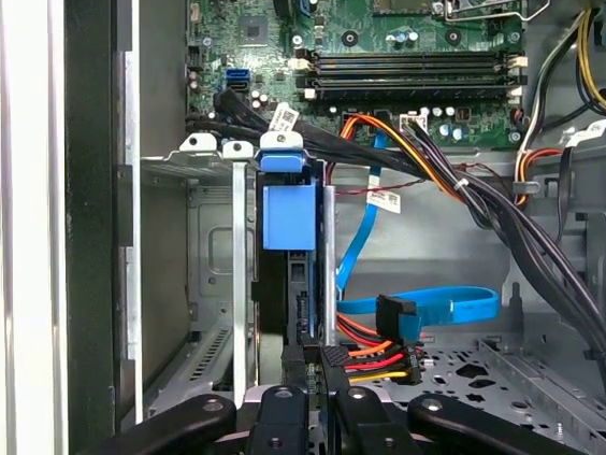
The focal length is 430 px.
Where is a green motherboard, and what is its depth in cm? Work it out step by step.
Position in the image: (363, 18)
Endpoints: (189, 43), (521, 43)
Size in pixels = 521 - 189 = 332 px
Physical size ~ 24.3 cm
Distance from the camera = focal length * physical size / size in pixels = 430 * 24.3 / 332 = 31.5 cm
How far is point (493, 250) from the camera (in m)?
0.33
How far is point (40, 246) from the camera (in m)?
0.34
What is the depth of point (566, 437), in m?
0.20
